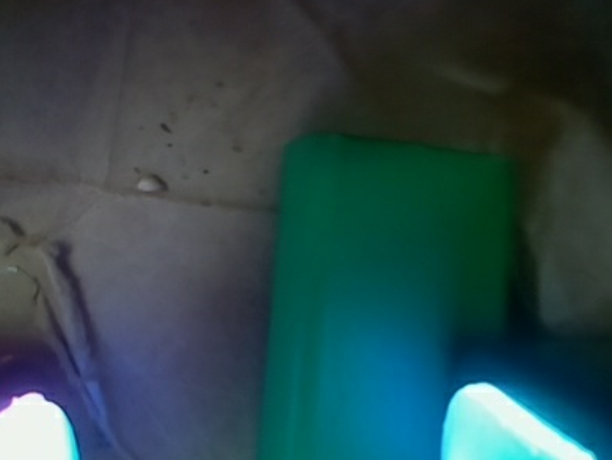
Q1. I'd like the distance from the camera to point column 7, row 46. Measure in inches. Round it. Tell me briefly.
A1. From the lens, point column 7, row 46 is about 3in away.

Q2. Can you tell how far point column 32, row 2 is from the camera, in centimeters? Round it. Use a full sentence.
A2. The range from the camera to point column 32, row 2 is 8cm.

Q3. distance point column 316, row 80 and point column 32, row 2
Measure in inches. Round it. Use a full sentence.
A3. In the real scene, point column 316, row 80 and point column 32, row 2 are separated by 2in, point to point.

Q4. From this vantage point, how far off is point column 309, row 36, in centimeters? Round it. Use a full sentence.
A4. The estimated depth of point column 309, row 36 from the camera is 10cm.

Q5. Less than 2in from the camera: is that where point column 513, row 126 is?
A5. No.

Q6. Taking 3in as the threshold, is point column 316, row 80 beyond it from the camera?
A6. Yes.

